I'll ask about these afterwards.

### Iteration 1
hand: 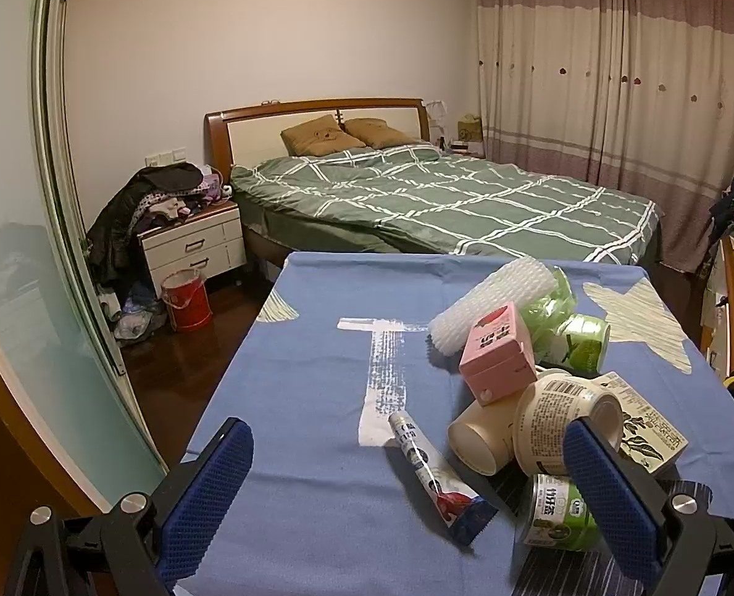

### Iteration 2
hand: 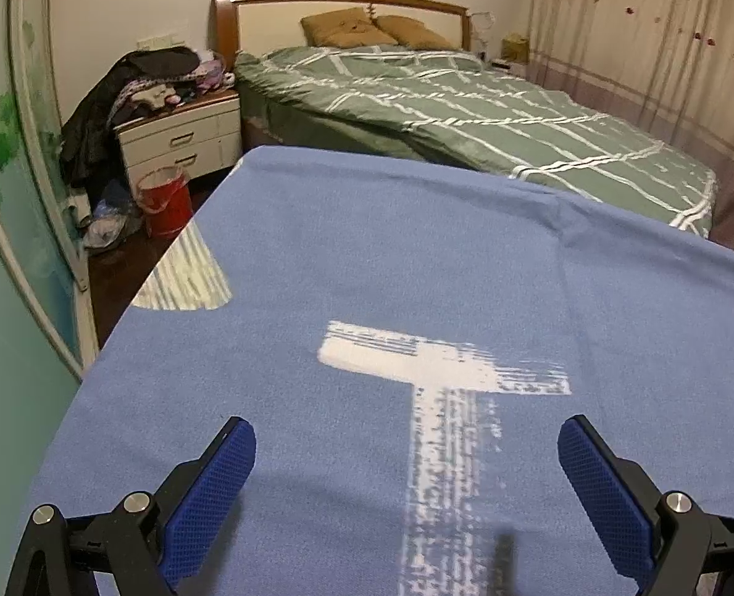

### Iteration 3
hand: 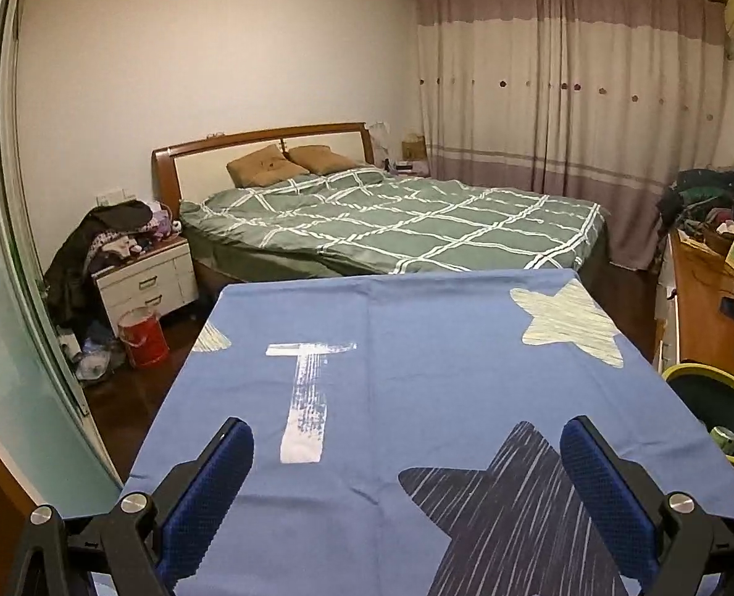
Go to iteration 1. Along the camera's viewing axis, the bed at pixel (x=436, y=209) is 1508 millimeters out.
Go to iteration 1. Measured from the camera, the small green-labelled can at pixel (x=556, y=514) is 191 millimeters away.
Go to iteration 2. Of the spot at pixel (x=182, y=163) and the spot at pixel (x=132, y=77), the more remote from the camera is the spot at pixel (x=182, y=163).
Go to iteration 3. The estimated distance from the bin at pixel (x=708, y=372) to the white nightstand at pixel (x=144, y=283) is 2254 millimeters.
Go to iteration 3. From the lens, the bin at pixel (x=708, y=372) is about 433 millimeters away.
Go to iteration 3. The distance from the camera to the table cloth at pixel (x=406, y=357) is 464 millimeters.
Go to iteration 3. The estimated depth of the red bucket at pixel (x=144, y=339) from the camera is 1676 millimeters.
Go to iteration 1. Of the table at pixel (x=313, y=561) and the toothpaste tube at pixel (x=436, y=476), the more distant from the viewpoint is the toothpaste tube.
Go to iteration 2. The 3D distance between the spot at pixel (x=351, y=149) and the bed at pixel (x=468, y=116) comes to 401 millimeters.
